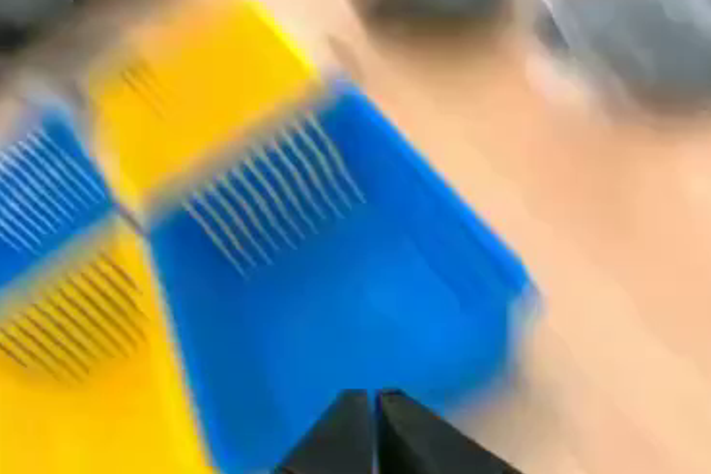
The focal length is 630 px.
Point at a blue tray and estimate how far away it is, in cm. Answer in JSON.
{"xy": [346, 285], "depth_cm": 28.2}
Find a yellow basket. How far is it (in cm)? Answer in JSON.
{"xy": [66, 455], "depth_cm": 30.6}
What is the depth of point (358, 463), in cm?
7.6
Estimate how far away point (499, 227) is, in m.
0.27
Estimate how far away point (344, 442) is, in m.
0.08
